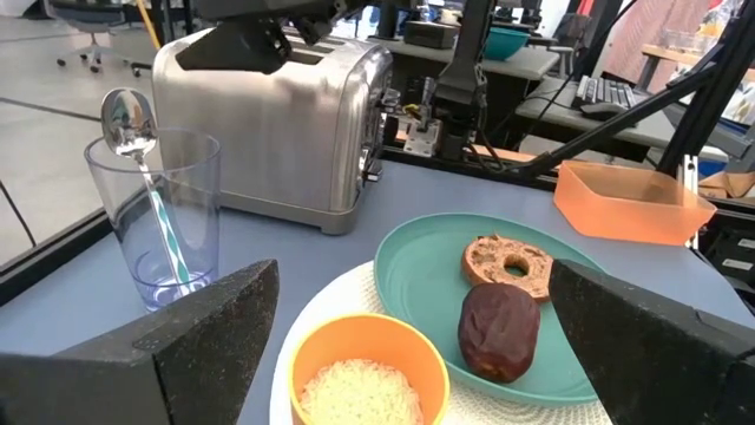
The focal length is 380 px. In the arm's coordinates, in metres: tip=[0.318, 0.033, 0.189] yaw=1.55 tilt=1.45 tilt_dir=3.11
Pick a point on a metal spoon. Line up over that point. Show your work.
Metal spoon: at (126, 117)
Going straight down, the gripper lands: below the image
Error right in the image: about -0.192 m
Error up in the image: about 0.183 m
Image right, in the arm's axes = (cos(yaw), sin(yaw)) = (cos(1.55), sin(1.55)) = (0.021, 1.000)
Image up, in the arm's axes = (-sin(yaw), cos(yaw)) = (-1.000, 0.021)
Move = error right * image right + error up * image up = -0.192 * (0.021, 1.000) + 0.183 * (-1.000, 0.021) = (-0.187, -0.188) m
New position = tip + move = (0.318, 0.033) + (-0.187, -0.188) = (0.131, -0.155) m
Length of the move = sqrt((-0.187)^2 + (-0.188)^2) = 0.265 m
Lined up before the move (within 0.02 m)? 0.265 >= 0.02, so no
